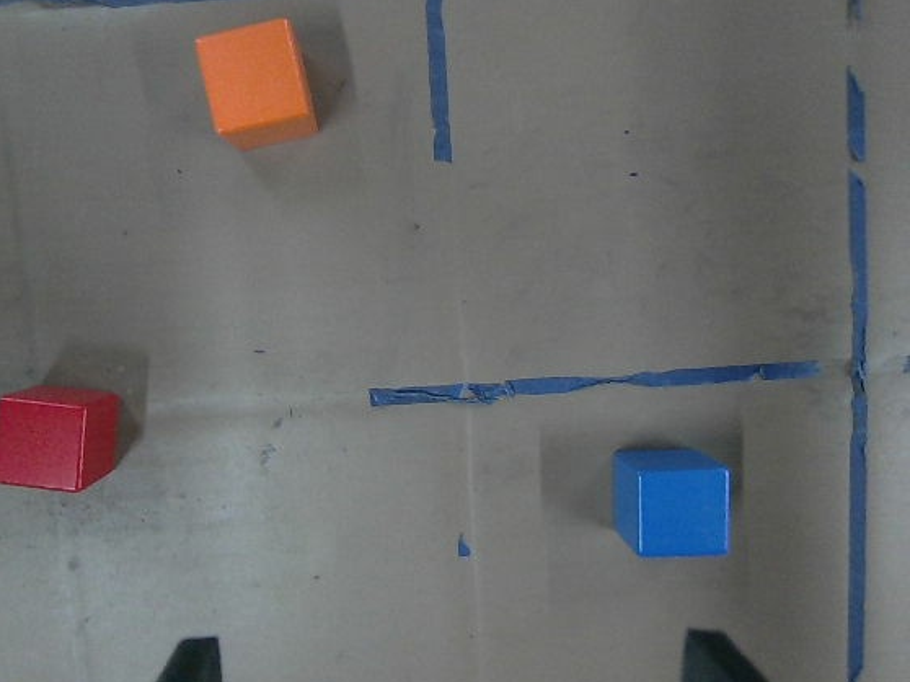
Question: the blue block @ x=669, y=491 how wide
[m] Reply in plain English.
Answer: 0.063 meters wide.

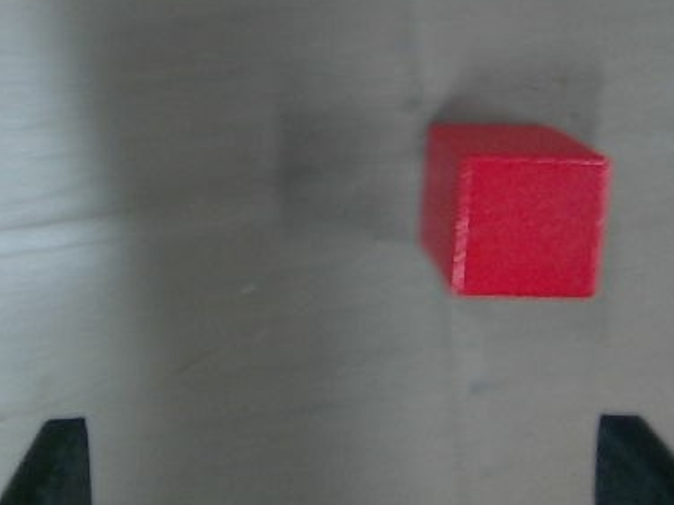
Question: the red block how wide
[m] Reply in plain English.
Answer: 0.064 meters wide.

